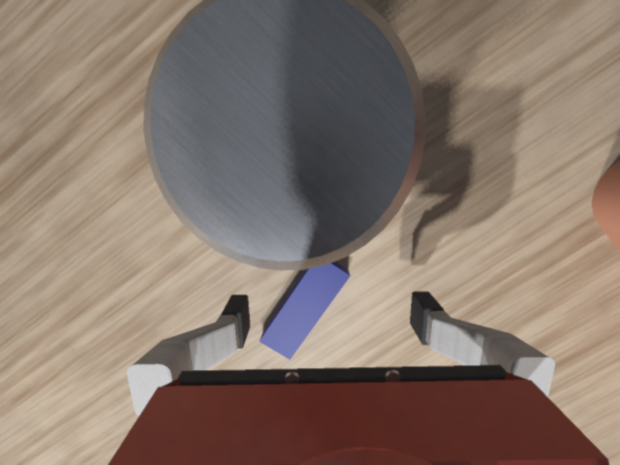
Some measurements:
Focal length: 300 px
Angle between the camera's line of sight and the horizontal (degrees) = 78
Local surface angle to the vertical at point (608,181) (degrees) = 0
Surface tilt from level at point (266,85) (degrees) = 0
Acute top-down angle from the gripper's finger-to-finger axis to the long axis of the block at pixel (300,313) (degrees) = 56
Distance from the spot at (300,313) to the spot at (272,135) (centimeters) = 13.8
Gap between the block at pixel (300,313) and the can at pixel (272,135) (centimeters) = 2.3
